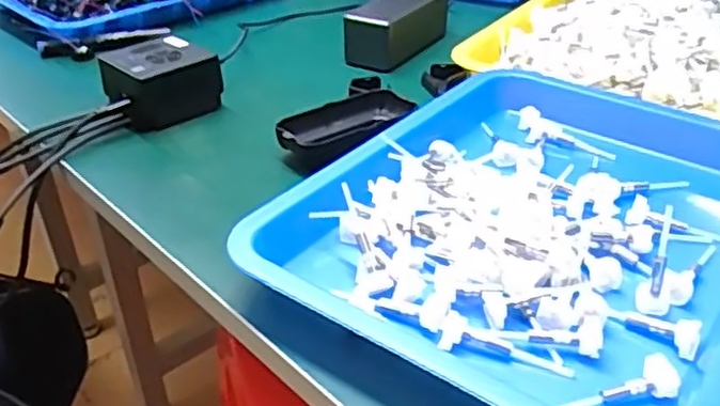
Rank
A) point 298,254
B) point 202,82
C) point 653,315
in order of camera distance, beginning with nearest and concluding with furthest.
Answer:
point 653,315 < point 298,254 < point 202,82

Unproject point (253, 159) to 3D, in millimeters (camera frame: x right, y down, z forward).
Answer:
(-81, -33, 542)

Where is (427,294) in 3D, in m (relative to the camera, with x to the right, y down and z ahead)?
(0.037, 0.049, 0.383)

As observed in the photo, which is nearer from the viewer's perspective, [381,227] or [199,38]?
[381,227]

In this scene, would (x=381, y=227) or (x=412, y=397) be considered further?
(x=381, y=227)

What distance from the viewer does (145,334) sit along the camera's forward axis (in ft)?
3.89

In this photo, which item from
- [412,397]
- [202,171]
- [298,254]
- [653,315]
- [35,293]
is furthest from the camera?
[35,293]

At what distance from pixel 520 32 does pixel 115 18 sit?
0.42m

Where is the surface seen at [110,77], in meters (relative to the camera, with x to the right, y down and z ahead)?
(-0.207, -0.104, 0.586)

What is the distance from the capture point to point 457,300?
1.275 ft

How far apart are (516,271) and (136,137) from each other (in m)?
0.34

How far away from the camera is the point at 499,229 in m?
0.41

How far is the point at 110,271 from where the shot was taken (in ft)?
3.65

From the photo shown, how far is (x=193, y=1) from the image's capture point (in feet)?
2.62

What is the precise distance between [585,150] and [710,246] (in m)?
0.13

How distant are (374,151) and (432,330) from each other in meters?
0.15

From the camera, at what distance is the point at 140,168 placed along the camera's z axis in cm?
52.8

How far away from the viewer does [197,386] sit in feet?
4.21

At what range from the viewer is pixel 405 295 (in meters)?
0.38

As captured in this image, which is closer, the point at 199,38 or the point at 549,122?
the point at 549,122

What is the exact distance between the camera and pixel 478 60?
0.64 m

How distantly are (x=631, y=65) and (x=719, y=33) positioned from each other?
11.7cm

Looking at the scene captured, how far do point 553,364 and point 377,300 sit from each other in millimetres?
96
